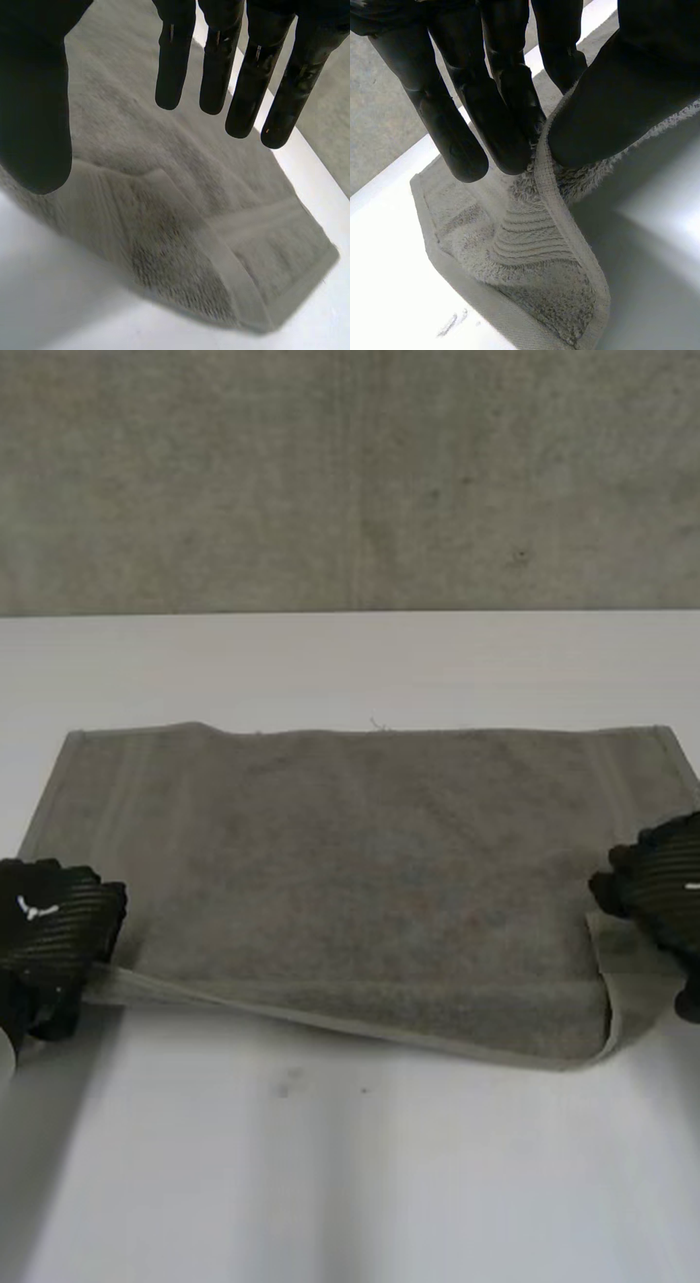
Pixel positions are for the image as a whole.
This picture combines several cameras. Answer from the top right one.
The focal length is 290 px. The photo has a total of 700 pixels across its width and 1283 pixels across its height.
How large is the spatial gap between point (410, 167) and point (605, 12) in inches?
19.66

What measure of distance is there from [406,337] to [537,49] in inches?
25.85

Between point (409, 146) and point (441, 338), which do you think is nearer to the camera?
point (441, 338)

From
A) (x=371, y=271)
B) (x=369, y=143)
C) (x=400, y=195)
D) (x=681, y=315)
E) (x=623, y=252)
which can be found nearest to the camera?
(x=681, y=315)

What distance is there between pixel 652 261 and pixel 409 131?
0.649 meters

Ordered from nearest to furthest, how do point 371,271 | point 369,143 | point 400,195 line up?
point 371,271 < point 400,195 < point 369,143

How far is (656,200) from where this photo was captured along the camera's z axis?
17.6 centimetres

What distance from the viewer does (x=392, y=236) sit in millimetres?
374

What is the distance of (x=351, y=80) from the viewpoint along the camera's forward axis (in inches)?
24.16

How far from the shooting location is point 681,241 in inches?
5.93

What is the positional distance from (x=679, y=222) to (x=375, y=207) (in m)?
0.494

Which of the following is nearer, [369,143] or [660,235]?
[660,235]

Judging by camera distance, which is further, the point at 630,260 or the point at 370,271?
the point at 370,271

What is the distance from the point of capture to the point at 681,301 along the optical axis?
0.131m

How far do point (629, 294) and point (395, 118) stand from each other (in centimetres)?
65.3

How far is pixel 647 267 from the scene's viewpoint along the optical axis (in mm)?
151

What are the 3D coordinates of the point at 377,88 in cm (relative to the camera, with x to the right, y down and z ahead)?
(-31.5, -18.5, 63.5)

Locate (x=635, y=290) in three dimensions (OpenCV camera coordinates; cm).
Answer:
(5.8, 6.1, 14.6)

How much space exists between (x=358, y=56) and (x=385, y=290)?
51.8 cm

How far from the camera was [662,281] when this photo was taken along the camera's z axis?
0.142 meters

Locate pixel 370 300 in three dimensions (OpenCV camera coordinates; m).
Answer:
(-0.152, 0.123, 0.290)

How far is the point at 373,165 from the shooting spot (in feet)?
2.224

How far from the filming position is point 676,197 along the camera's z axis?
0.171 meters
